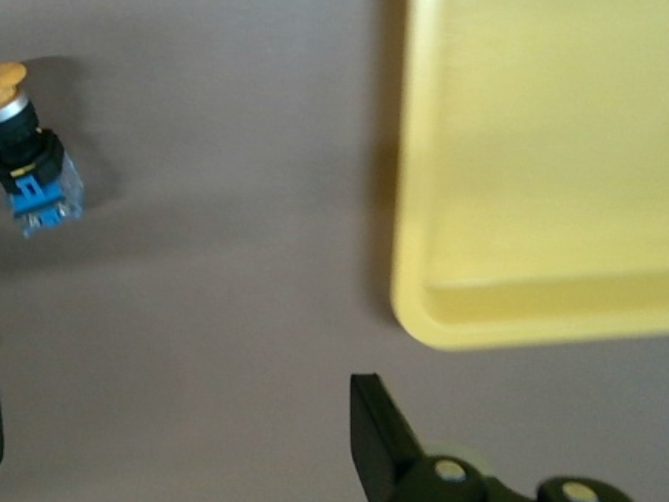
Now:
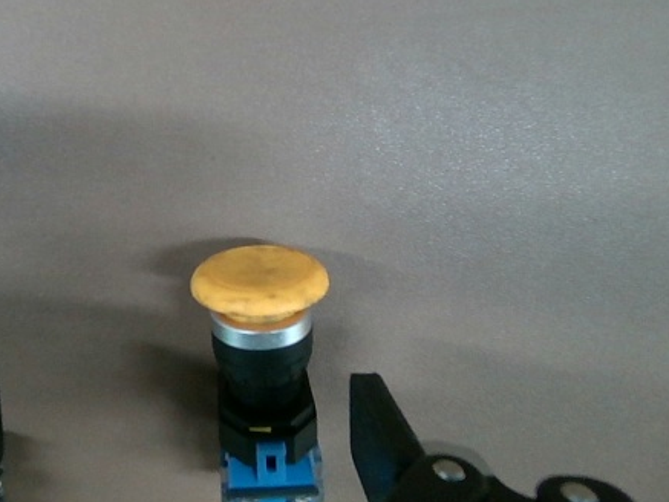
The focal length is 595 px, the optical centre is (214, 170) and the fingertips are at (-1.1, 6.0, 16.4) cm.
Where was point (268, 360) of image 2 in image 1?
[2, 129]
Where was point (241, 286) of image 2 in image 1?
out of view
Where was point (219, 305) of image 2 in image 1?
out of view
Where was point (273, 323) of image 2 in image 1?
out of view
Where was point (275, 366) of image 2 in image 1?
[8, 131]
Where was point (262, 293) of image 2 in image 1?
out of view
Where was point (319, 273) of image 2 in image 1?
[14, 69]
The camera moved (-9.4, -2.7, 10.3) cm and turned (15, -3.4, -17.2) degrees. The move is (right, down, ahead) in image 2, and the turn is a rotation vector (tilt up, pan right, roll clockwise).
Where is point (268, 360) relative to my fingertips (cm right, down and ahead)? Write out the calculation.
Same point in image 1: (2, 129)
Lens distortion: small
Without the rotation = (2, 129) rotated by (-15, 3.4, 17.2) degrees = (38, 228)
Shift in x = 38 - 268 = -230 px
Pixels from centre = 38 - 214 = -176 px
Depth = (focal length · move right - pixels from centre · move ahead) / shift = (595 · (-9.4) - (-176) · 10.3) / (-230) = (-5593 - (-1812.8)) / (-230) = -3780.2 / (-230) = 16.4 cm
Right of the camera = (x - centre x) · depth / focal length = (268 - 214) · 16.4 / 595 = 1.5 cm
Down from the camera = (y - centre y) · depth / focal length = (360 - 170) · 16.4 / 595 = 5.2 cm
From the fingertips = (right, down, depth) - fingertips = (1.5, 5.2, 16.4) - (-1.1, 6.0, 16.4) = (2.6, -0.8, 0.0) cm
Between the fingers? maybe
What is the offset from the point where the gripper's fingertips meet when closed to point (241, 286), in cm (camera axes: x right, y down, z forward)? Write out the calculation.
Same point in image 1: out of view, so can't triangulate
Estimated depth ≈ 16.1 cm
Right of the camera = (x - centre x) · depth / focal length = (241 - 214) · 16.1 / 595 = 0.7 cm
Down from the camera = (y - centre y) · depth / focal length = (286 - 170) · 16.1 / 595 = 3.1 cm
From the fingertips = (right, down, depth) - fingertips = (0.7, 3.1, 16.1) - (-1.1, 6.0, 16.4) = (1.8, -2.9, -0.3) cm
Between the fingers? no
